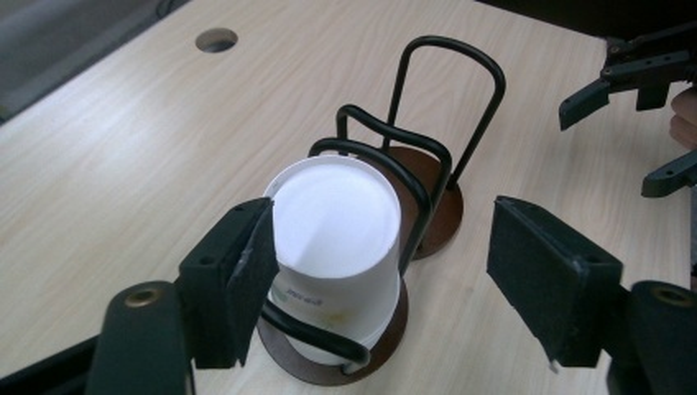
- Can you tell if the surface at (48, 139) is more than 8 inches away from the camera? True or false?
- True
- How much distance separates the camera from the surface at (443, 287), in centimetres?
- 26.8 centimetres
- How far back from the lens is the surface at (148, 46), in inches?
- 16.1 inches
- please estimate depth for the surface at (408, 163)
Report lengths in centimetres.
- 31.5 centimetres
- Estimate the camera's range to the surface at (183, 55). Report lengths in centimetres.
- 40.2 centimetres
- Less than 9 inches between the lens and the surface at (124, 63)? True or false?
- False
